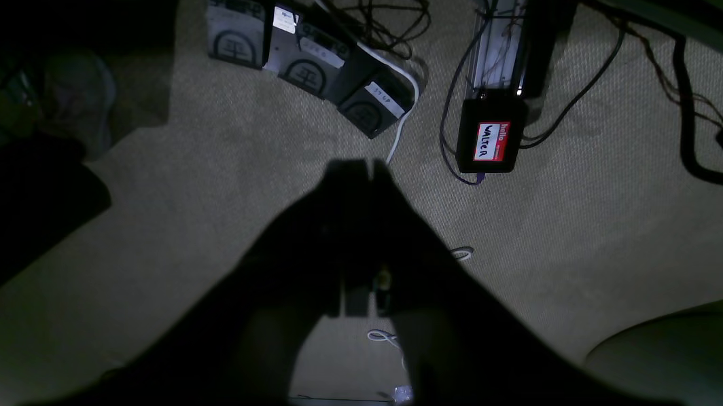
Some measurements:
Of the spot at (60, 328) and the spot at (126, 271), the more distant from the viewpoint is the spot at (60, 328).
Going straight from the spot at (127, 320) to the spot at (60, 328) covers 11.0 inches.
For the spot at (178, 239) versus the spot at (105, 310), the deeper object is the spot at (105, 310).
